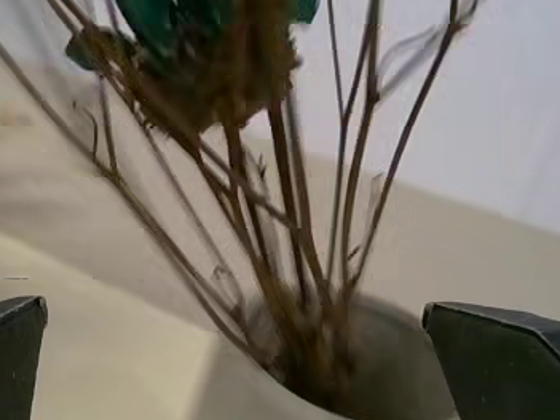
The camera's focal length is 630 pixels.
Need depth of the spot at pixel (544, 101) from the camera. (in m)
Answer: 0.618 m
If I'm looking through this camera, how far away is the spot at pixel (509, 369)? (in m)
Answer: 0.085 m
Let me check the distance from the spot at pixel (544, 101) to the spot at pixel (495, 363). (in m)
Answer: 0.581 m
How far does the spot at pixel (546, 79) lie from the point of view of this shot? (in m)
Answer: 0.611 m
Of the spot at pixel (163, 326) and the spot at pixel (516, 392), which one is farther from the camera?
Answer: the spot at pixel (163, 326)
